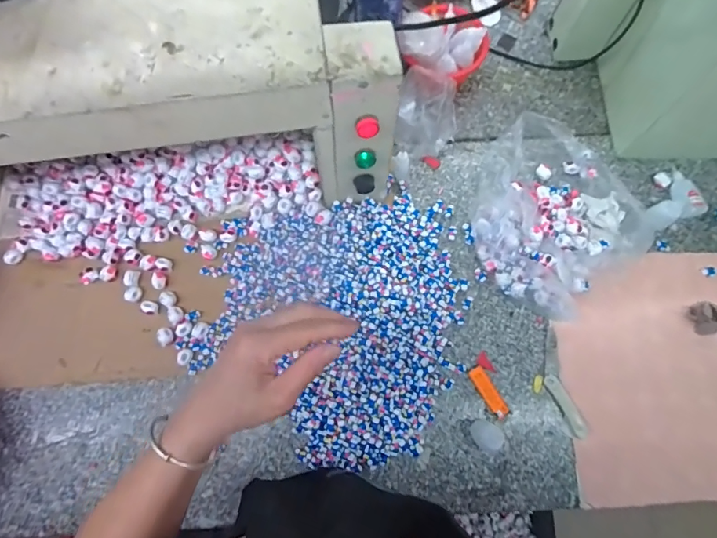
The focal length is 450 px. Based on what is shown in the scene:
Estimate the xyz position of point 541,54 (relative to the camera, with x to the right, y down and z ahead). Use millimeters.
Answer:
(355, -416, 881)

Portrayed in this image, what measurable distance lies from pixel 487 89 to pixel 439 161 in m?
0.184

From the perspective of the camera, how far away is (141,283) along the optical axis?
73.3 cm

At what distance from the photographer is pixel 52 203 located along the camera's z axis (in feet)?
2.406

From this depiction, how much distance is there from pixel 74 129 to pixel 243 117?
18.7 cm

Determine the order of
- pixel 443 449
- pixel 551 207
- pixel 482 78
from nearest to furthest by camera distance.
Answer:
pixel 443 449
pixel 551 207
pixel 482 78

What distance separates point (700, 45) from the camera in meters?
0.629

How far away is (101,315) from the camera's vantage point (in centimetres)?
72.4

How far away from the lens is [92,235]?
0.735 meters

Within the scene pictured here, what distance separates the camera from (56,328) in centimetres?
73.0

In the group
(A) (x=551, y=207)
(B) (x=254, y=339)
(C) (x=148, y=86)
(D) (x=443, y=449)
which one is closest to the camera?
(B) (x=254, y=339)

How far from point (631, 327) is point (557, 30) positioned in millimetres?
565

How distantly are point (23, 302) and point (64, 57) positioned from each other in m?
0.433

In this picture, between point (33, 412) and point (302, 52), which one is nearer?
point (302, 52)

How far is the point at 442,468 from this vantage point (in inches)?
25.75

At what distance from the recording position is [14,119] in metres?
0.492

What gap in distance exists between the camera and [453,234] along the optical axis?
2.500 ft

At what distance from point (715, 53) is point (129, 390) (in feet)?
3.134

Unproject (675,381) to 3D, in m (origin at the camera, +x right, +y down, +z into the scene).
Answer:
(0.468, 0.166, 0.672)

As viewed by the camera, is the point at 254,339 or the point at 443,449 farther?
the point at 443,449

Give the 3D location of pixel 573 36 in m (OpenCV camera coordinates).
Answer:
(0.389, -0.422, 0.824)

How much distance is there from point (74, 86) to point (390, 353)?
20.25 inches

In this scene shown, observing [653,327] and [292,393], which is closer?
[292,393]
